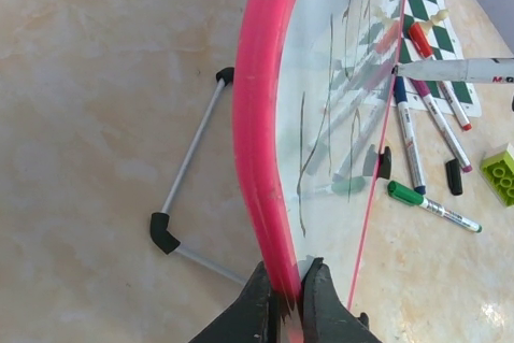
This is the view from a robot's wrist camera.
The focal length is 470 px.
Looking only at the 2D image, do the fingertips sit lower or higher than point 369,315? higher
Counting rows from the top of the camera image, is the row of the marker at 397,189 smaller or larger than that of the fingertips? smaller
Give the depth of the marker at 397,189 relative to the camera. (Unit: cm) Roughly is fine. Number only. 43
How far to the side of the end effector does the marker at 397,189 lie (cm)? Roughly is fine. right 10
